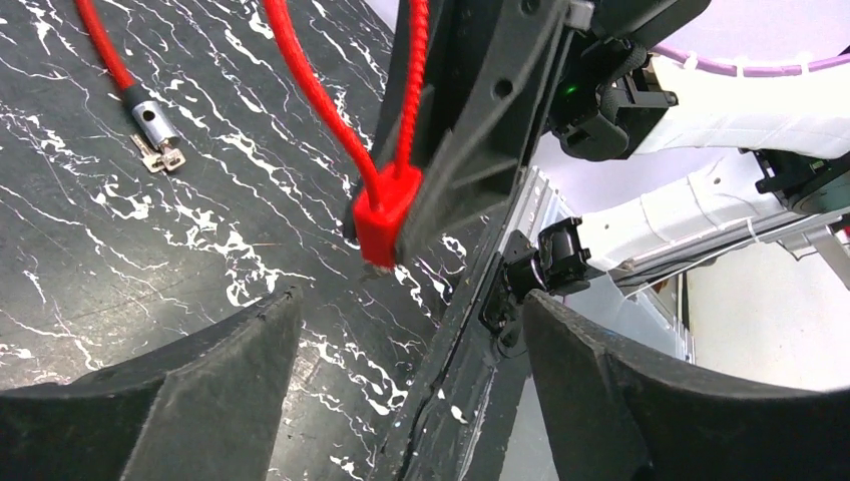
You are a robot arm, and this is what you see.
(1) How far forward must the end effector still travel before its fingertips draw even with the metal cylinder seen at (157,127)?
1. 9.9 inches 2. 7.0 inches
Solution: 1
(2) Right or left: which way to slide the gripper toward the metal cylinder seen at (157,127)?
1. right 2. left
Solution: 2
